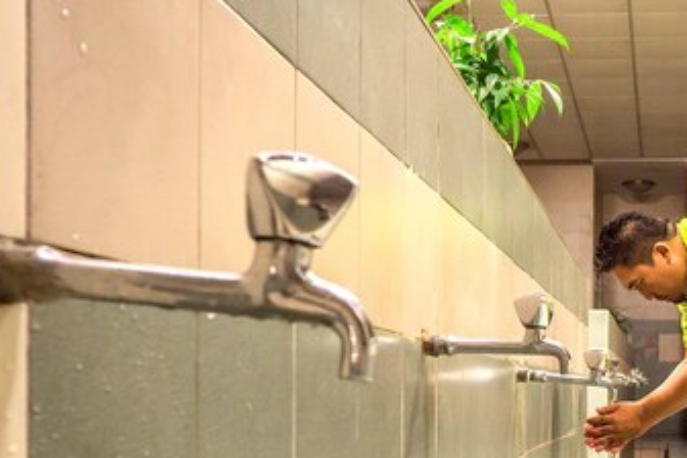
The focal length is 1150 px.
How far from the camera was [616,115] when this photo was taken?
1225 cm

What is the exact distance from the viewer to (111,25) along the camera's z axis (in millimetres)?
860

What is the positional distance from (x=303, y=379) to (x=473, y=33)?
2.34 metres

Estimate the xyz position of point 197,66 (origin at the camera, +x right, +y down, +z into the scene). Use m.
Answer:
(-0.13, -0.14, 1.02)

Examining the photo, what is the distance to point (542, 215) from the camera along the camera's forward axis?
4.32 m

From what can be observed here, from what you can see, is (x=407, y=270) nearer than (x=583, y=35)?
Yes

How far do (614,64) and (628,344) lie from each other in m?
3.51

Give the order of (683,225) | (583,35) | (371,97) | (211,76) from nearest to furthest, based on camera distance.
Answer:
(211,76), (371,97), (683,225), (583,35)

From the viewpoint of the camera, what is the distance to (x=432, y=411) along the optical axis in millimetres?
1990

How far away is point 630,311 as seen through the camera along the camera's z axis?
1601cm

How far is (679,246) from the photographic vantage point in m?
3.13

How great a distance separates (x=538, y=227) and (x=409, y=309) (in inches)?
93.4

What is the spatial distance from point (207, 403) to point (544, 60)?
938 centimetres

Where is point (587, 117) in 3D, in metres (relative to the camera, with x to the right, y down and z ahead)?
(2.63, -1.20, 12.31)

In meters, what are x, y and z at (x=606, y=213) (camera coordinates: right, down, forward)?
(3.87, -0.23, 16.80)

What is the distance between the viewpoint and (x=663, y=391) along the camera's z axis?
9.72 feet

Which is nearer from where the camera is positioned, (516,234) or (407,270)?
(407,270)

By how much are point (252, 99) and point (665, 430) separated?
15.8 meters

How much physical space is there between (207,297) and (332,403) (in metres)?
0.75

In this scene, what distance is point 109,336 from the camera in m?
0.85

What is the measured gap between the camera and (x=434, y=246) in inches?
80.6

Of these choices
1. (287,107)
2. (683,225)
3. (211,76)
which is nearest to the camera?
(211,76)

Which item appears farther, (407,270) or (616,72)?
(616,72)
